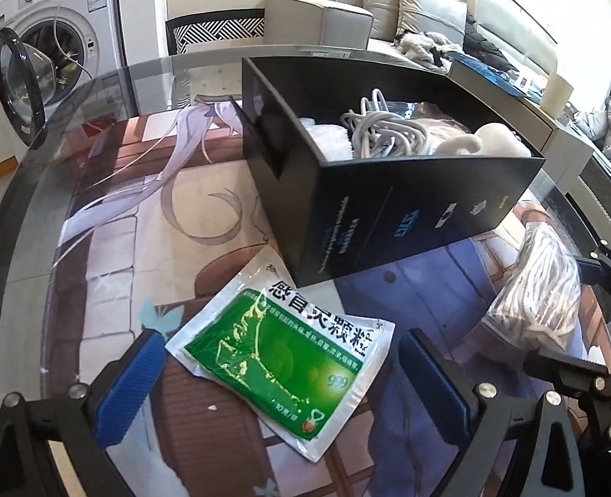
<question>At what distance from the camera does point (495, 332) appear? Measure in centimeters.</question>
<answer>10.8 centimeters.</answer>
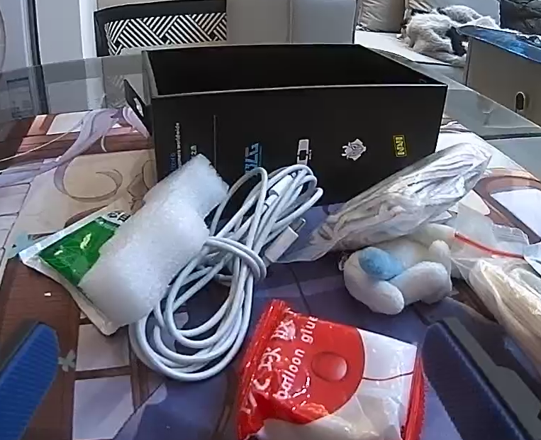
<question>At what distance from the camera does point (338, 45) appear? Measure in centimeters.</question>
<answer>32.8 centimeters.</answer>
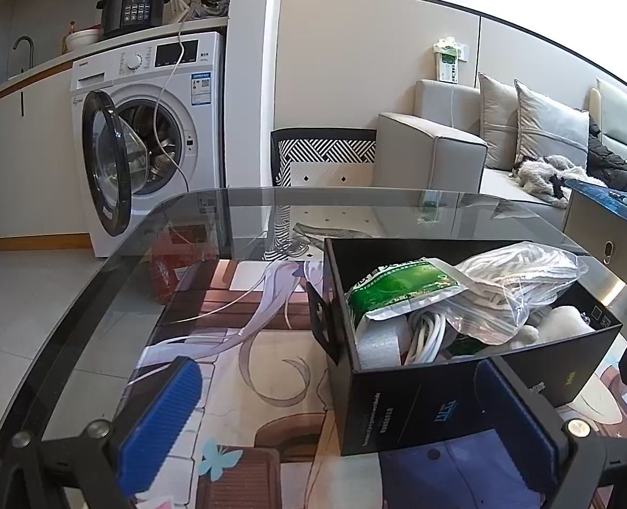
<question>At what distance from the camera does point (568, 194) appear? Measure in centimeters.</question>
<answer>94.0 centimeters.</answer>
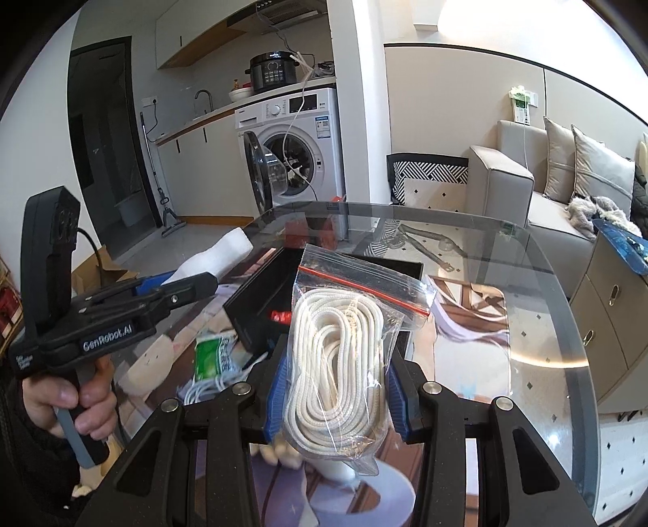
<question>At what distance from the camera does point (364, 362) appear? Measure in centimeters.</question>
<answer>9.9 centimeters.</answer>
